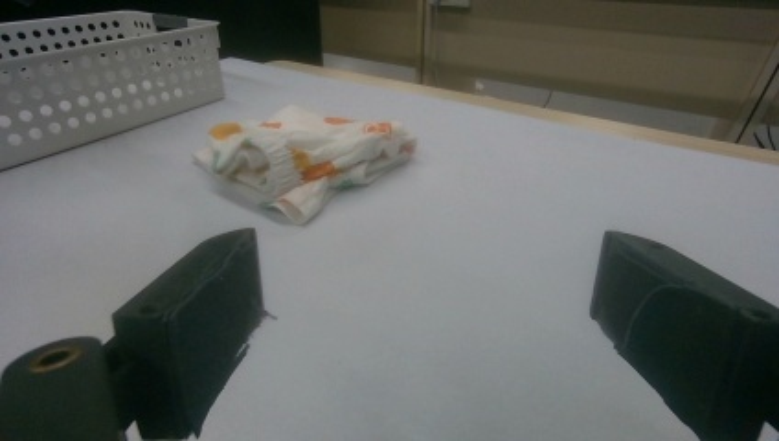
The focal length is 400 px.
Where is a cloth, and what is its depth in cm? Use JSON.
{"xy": [291, 158], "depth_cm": 27.3}
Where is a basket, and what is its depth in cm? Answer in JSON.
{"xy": [107, 70], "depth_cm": 36.6}
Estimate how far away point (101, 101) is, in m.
0.371
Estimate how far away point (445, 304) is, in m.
0.211
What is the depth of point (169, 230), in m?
0.264
